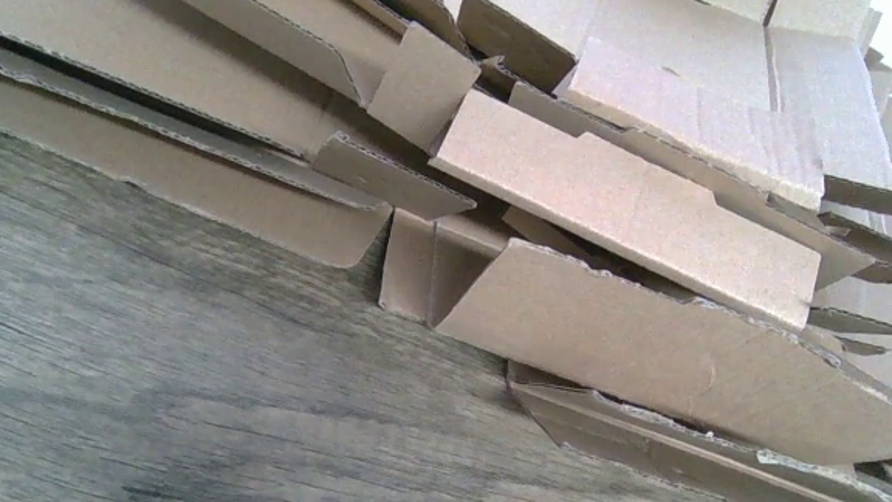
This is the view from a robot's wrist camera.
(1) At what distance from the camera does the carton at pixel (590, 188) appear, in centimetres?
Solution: Roughly 19 cm.
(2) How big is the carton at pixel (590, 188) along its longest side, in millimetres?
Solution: About 125 mm.
